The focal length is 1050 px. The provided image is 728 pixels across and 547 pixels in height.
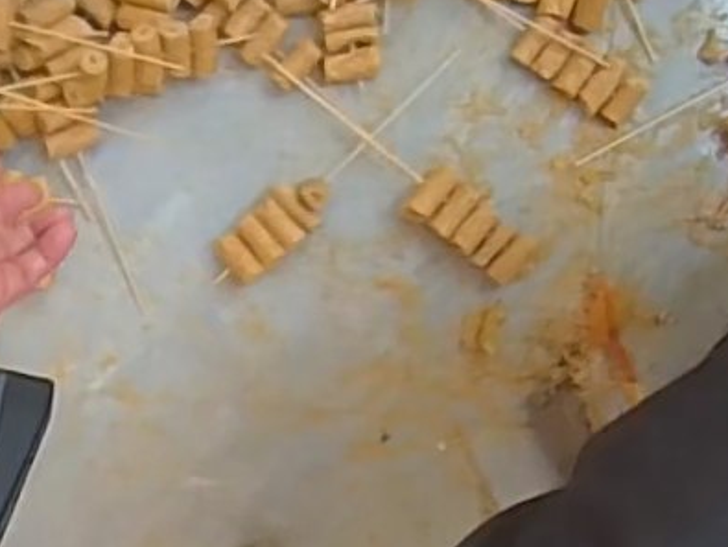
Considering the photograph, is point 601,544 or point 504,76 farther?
point 504,76

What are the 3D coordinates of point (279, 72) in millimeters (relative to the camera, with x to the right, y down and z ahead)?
(-58, -138, 709)

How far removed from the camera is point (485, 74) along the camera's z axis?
727 mm

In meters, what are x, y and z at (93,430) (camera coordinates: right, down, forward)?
(-0.189, 0.108, 0.756)

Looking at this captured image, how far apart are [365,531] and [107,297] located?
241 millimetres

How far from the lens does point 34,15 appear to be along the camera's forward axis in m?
0.680

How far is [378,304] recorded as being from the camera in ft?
2.442

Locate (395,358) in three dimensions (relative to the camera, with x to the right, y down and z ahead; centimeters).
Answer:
(2.2, 5.8, 74.2)

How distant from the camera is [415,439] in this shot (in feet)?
2.411

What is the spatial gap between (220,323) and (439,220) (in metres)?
0.172

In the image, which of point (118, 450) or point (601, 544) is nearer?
point (601, 544)

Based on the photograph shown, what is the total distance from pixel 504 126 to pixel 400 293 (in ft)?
0.457

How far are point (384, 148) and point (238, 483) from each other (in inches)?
10.03

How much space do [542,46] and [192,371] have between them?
33.4 centimetres

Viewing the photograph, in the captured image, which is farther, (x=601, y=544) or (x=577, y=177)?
(x=577, y=177)

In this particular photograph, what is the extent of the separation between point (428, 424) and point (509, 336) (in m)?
0.083

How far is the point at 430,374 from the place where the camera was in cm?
73.7

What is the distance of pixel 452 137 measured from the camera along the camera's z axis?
730 mm

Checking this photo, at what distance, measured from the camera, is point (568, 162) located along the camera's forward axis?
0.721m

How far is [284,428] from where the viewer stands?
74.6cm

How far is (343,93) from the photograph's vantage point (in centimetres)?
72.1
